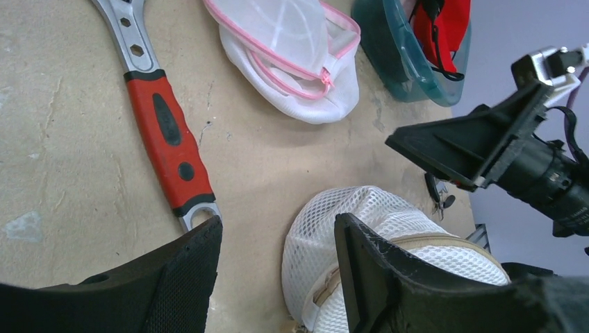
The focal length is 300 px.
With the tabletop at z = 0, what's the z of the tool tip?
About 116 millimeters
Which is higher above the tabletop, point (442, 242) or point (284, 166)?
Point (442, 242)
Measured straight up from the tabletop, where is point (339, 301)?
About 88 millimeters
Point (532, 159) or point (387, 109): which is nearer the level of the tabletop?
Point (387, 109)
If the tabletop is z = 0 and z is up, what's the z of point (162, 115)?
About 16 millimeters
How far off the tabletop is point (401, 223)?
About 116 millimeters
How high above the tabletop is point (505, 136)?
About 179 millimeters
